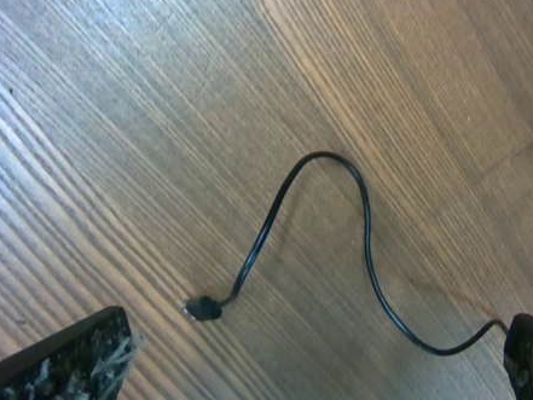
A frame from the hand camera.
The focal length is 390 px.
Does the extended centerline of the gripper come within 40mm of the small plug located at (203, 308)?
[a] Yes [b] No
b
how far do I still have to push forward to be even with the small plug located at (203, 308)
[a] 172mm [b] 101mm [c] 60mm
b
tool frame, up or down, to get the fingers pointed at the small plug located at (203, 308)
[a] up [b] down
b
